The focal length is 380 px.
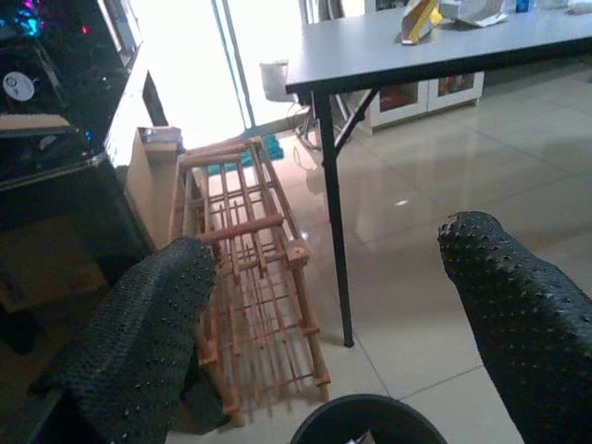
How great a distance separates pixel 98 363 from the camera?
57 millimetres

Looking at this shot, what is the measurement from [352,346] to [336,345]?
43 millimetres

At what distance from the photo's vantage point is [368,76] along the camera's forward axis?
558 millimetres

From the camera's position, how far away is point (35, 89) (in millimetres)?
677

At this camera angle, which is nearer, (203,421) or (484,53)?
(484,53)

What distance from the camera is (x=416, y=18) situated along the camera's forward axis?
635 mm

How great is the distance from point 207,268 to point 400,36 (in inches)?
28.78

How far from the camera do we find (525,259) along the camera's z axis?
0.249 ft

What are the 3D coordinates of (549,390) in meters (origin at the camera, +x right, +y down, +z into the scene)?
(0.042, 0.028, 0.062)

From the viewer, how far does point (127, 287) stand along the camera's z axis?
0.233 ft

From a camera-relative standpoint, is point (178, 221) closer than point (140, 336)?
No

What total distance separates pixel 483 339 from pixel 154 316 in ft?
0.223

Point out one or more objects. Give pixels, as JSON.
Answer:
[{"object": "wooden rack", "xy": [245, 268]}]

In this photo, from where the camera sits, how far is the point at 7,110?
2.218 ft

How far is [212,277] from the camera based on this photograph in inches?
4.47

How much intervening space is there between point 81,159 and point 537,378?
54.3 centimetres

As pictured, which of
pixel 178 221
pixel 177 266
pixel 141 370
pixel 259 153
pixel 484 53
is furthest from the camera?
pixel 259 153

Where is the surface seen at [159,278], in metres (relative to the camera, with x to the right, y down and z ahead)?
(-0.028, 0.012, 0.077)
